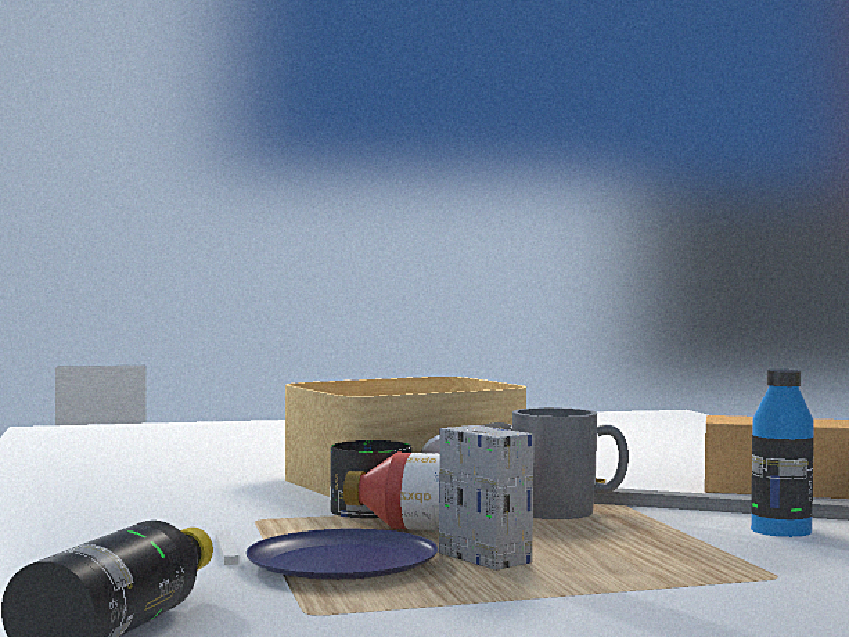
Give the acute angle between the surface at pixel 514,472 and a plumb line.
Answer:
around 0°
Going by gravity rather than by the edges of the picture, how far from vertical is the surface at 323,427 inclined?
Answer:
around 0°
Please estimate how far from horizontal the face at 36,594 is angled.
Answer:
around 90°
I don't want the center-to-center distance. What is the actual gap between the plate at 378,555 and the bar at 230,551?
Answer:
around 0.007m
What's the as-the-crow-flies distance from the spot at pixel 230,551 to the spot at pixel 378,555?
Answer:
around 0.114m
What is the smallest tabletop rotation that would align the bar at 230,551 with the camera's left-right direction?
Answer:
around 76°
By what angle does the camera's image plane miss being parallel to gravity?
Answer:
around 2°
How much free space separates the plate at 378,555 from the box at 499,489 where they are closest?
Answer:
around 0.007m
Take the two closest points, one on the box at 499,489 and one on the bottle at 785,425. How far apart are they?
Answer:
around 0.232m
